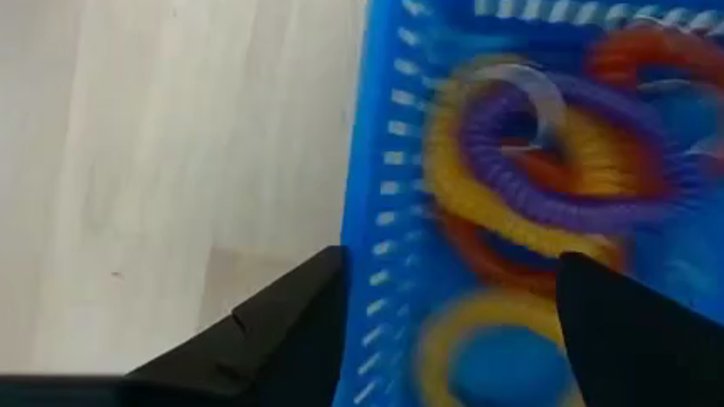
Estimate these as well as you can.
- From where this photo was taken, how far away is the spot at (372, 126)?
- Looks like 111 mm.
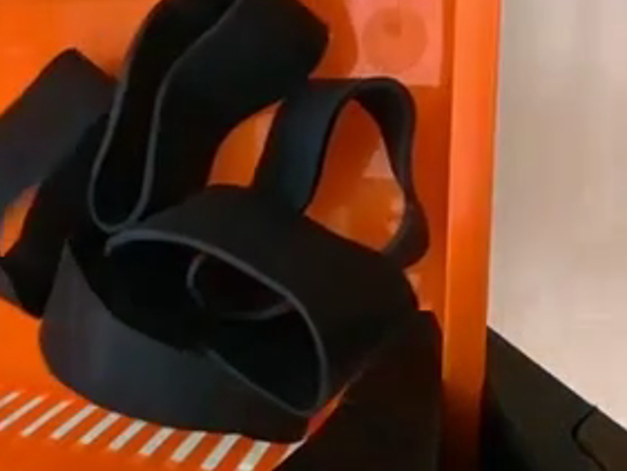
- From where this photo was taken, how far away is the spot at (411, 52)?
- Looks like 188 mm.
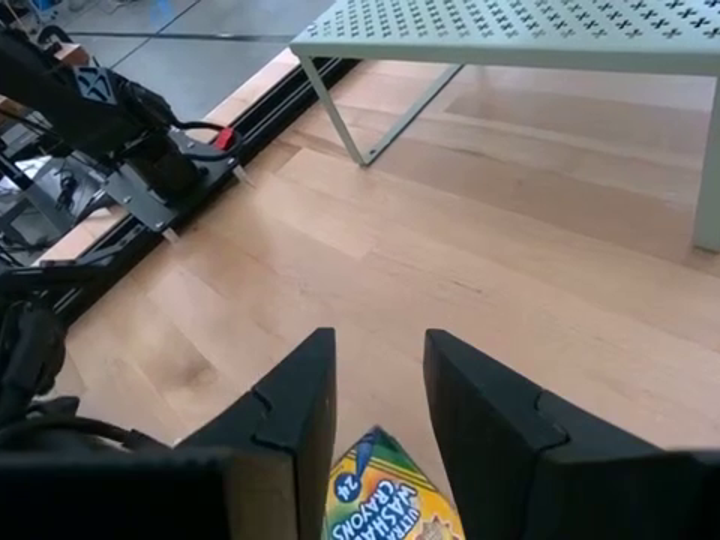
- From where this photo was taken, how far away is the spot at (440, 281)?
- Looks like 362 mm.
